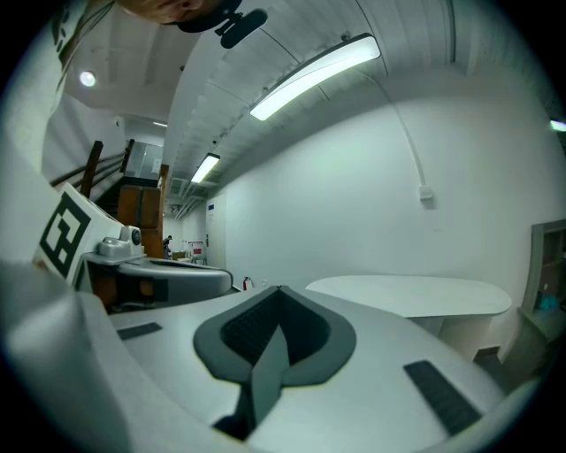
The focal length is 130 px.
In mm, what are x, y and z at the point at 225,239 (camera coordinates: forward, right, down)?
(2632, -1175, 339)

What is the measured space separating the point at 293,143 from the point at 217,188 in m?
2.355

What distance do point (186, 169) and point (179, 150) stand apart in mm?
790

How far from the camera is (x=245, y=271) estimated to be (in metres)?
2.122

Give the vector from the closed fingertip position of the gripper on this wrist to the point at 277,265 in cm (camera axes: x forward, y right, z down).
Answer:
(151.1, -5.9, 48.3)

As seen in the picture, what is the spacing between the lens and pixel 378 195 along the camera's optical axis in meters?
0.894

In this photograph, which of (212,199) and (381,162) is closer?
(381,162)

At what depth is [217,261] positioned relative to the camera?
2.895 m

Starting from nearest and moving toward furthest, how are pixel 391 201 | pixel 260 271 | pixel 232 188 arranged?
pixel 391 201 → pixel 260 271 → pixel 232 188

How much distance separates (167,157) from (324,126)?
2.399 m

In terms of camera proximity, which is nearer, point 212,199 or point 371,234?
point 371,234

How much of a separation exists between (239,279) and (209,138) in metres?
2.450

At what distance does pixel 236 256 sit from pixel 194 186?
2.301 metres

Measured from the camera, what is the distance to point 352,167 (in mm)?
1030

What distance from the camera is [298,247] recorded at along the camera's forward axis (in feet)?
4.621

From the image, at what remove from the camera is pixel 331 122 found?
3.768 feet

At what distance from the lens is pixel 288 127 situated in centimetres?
155.8

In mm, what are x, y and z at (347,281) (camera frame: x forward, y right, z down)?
(833, 451, 411)

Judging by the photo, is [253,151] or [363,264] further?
[253,151]

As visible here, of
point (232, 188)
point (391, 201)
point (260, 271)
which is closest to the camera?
point (391, 201)

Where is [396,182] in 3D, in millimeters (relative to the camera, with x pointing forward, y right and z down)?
(791, 850, -301)

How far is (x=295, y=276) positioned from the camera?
1416 mm

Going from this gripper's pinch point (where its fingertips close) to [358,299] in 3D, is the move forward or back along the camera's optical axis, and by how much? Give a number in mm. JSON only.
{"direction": "forward", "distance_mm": 473}

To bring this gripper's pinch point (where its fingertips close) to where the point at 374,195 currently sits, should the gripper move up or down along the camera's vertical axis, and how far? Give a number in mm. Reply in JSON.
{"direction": "up", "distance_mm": 272}

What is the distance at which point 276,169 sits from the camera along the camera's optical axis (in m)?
1.690

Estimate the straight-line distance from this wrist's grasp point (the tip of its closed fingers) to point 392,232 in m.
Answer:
1.079

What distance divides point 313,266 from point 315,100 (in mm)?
1866
